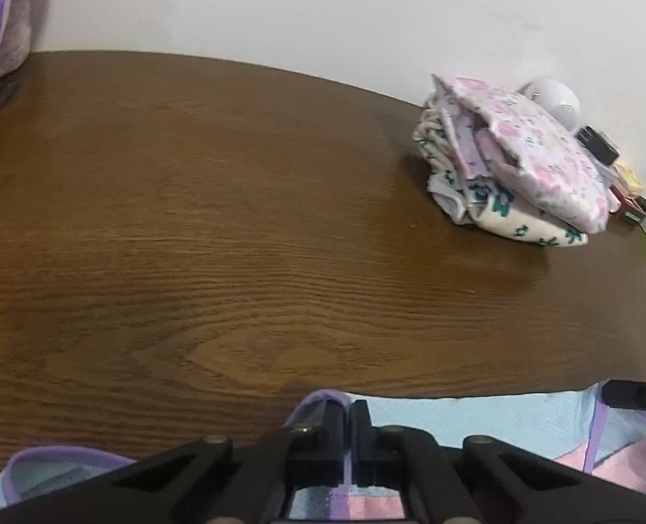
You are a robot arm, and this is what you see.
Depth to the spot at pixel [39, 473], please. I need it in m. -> It's about 0.107 m away.
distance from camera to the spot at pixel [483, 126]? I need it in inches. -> That's 11.1 in.
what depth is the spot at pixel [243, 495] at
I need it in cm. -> The depth is 6.6 cm.
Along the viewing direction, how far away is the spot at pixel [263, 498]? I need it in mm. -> 65 mm or so.
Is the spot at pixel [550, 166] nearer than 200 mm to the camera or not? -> no
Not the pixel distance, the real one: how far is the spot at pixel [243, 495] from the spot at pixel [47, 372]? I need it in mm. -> Somewhere around 130 mm.
